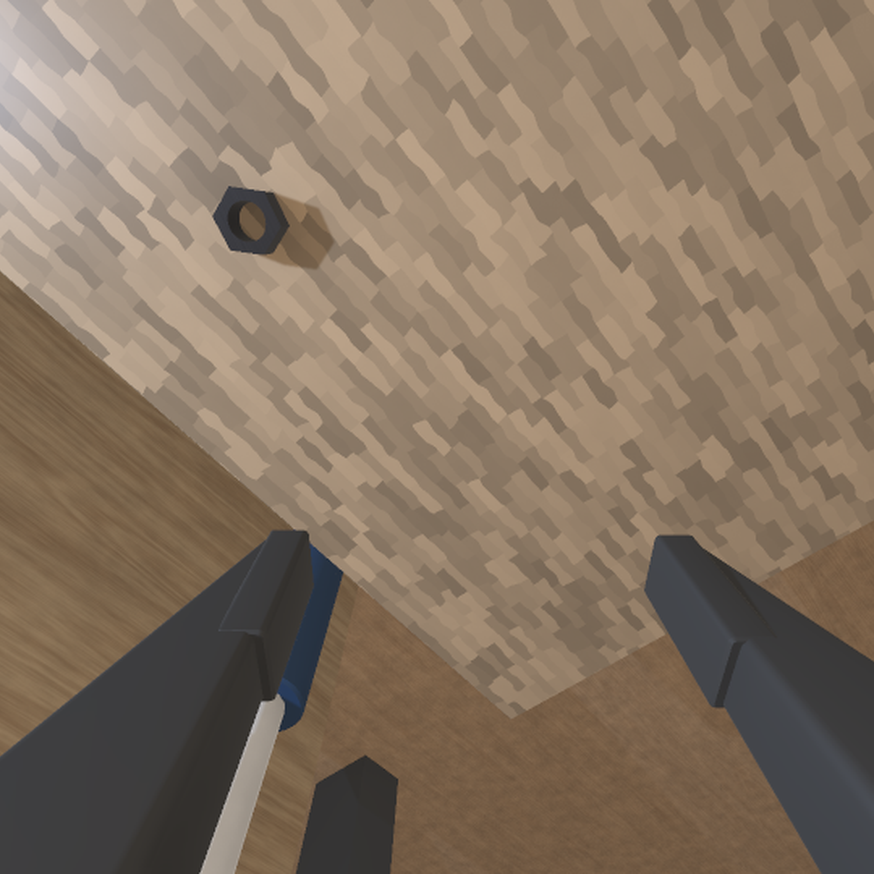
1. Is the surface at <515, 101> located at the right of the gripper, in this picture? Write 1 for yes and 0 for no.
1
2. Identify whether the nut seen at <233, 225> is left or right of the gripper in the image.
left
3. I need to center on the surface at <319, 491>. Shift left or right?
left
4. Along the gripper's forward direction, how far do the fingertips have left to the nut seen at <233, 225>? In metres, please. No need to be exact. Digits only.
0.28
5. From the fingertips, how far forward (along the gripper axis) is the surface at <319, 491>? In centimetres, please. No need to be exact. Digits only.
29
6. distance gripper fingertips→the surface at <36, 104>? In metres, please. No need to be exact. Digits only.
0.41
